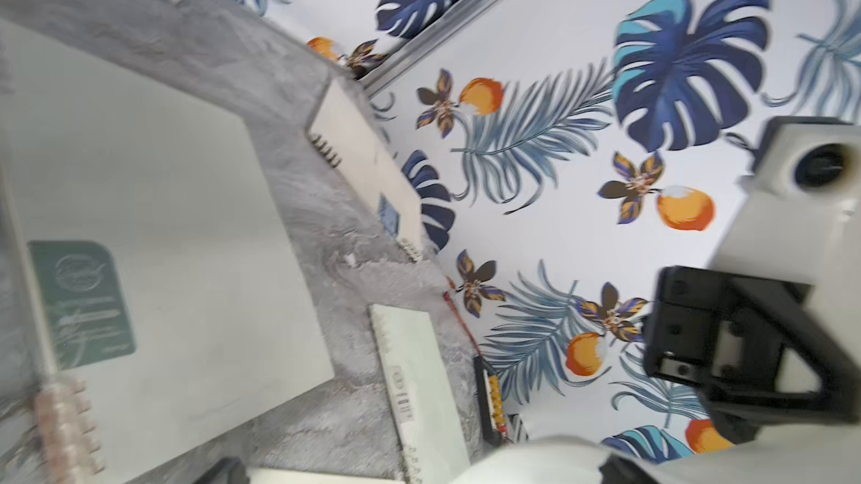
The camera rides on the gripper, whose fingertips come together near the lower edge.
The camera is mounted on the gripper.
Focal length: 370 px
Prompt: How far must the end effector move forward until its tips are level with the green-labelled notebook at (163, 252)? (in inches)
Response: 6.8 inches.

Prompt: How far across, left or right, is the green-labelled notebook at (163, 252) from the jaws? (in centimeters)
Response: Left 18.3 centimeters.

